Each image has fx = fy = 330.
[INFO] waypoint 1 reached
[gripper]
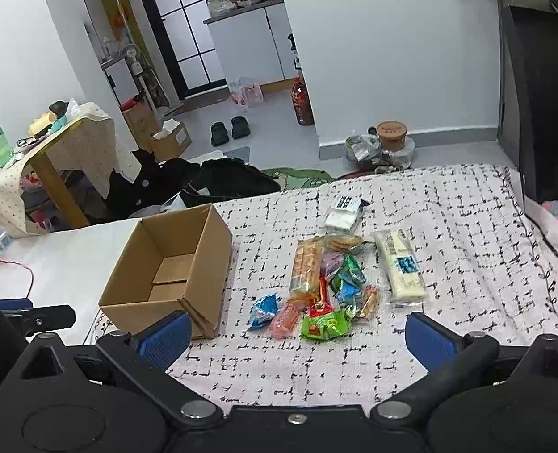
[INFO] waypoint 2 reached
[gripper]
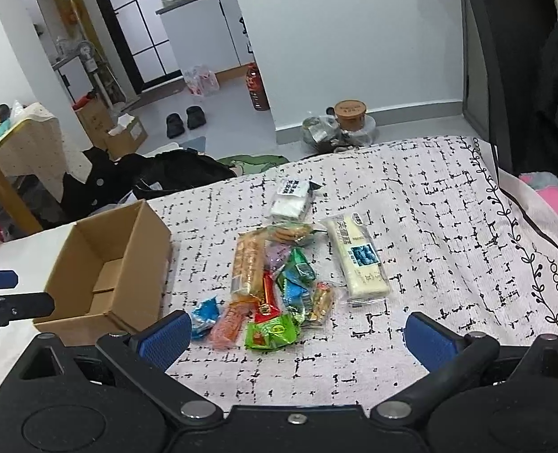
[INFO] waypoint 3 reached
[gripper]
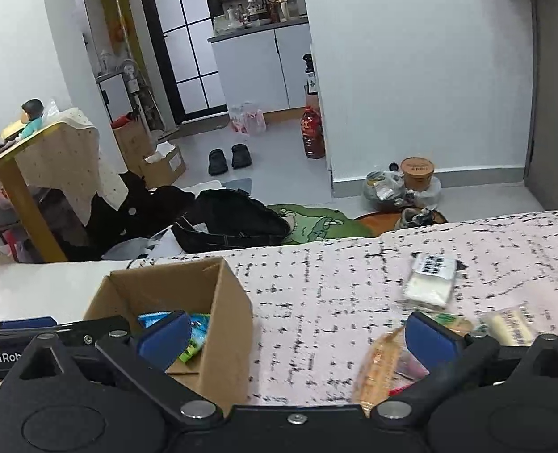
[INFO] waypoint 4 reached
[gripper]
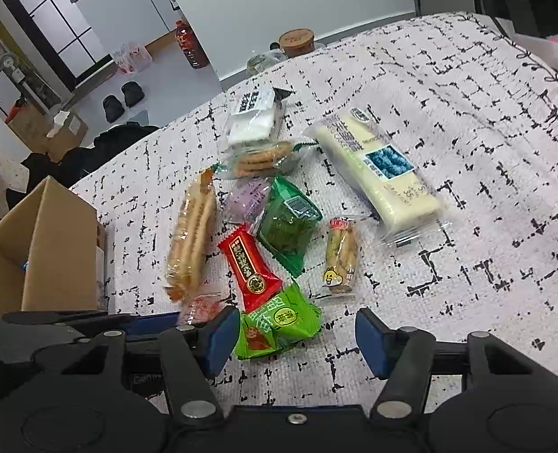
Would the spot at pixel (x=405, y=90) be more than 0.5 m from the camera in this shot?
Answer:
No.
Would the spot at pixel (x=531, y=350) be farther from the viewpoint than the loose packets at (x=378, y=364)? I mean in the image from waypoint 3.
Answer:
No.
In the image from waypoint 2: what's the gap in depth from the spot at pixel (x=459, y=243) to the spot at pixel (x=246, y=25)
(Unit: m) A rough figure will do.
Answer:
About 0.9 m.
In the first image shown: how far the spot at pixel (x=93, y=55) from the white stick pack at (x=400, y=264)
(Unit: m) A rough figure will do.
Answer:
About 2.0 m.
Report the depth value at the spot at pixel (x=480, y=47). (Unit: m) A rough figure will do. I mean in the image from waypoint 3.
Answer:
About 1.0 m.
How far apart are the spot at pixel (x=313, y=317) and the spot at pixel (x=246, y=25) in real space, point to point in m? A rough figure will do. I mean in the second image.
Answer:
About 1.3 m.
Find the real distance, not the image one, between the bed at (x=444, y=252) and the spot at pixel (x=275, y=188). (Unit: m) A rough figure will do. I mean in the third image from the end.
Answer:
About 0.3 m.
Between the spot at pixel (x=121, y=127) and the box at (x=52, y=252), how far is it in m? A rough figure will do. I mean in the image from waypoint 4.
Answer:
About 1.0 m.
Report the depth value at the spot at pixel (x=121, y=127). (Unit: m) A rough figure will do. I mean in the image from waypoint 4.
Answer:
About 1.1 m.
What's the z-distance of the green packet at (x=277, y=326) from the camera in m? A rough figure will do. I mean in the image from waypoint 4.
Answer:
About 0.2 m.
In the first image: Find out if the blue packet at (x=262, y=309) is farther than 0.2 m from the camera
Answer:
Yes.
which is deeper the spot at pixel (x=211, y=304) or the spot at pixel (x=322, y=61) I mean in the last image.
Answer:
The spot at pixel (x=322, y=61).
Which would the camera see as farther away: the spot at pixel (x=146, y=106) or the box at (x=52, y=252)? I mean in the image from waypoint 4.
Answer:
The spot at pixel (x=146, y=106).
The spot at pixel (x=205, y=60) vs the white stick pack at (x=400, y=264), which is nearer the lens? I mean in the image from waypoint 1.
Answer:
The white stick pack at (x=400, y=264).
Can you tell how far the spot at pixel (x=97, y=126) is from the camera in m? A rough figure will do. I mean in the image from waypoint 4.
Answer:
About 1.8 m.
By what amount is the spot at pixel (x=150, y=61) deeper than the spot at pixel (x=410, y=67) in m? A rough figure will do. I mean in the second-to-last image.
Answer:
About 1.7 m.
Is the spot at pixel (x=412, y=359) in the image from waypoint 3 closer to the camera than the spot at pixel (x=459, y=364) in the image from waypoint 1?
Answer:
No.
